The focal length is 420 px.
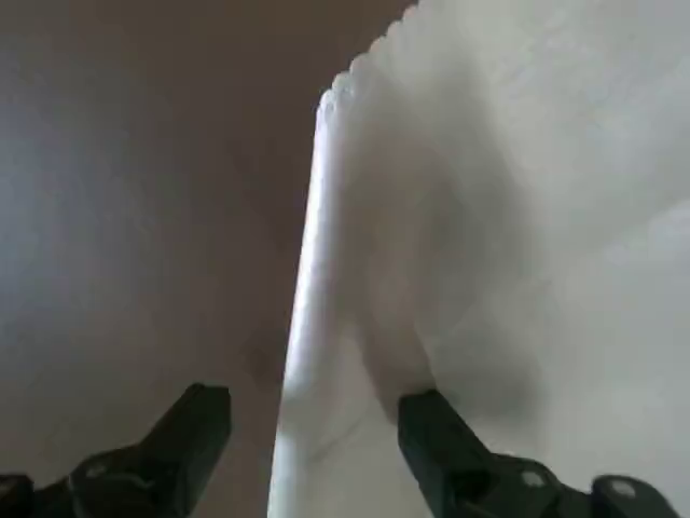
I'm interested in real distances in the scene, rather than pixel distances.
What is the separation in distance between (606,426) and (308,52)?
0.488 feet

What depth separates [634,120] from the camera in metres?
0.108

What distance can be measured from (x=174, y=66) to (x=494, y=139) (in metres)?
0.101

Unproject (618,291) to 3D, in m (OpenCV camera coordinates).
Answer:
(0.079, 0.008, 0.121)

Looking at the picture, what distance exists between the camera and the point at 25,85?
14.4cm

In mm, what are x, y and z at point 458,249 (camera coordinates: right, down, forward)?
(34, -4, 130)

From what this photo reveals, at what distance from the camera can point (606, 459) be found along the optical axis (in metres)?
0.136

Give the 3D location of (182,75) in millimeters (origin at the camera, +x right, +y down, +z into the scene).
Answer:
(-52, -59, 130)

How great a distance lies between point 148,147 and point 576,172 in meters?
0.134

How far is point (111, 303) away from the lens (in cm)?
16.2

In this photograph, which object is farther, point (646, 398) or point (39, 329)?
point (39, 329)

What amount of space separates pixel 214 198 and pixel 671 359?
0.151 m

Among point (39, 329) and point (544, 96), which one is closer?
point (544, 96)

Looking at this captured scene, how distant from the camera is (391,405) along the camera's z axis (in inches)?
5.50

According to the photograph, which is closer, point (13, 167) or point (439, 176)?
point (439, 176)

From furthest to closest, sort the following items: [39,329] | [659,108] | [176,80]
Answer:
[39,329]
[176,80]
[659,108]

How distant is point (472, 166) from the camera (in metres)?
0.120

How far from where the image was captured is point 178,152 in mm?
139

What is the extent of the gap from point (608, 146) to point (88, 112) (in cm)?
16.3

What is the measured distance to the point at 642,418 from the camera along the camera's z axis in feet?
0.424

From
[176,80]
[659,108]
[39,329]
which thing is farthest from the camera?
[39,329]

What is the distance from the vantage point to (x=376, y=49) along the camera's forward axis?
0.382 feet
